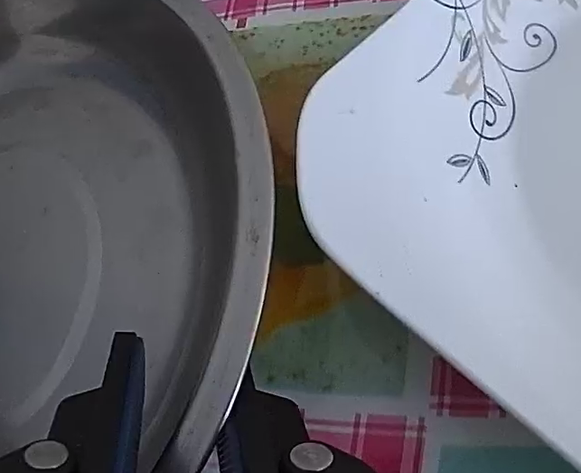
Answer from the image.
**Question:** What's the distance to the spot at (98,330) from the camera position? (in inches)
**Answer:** 5.6 in

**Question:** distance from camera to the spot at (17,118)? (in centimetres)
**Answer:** 18.5 cm

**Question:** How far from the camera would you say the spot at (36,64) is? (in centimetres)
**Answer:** 18.5 cm

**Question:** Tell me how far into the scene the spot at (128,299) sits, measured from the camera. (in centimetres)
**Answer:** 14.5 cm

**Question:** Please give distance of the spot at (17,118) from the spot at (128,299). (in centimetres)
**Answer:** 9.3 cm

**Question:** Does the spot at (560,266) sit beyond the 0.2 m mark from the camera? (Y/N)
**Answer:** N

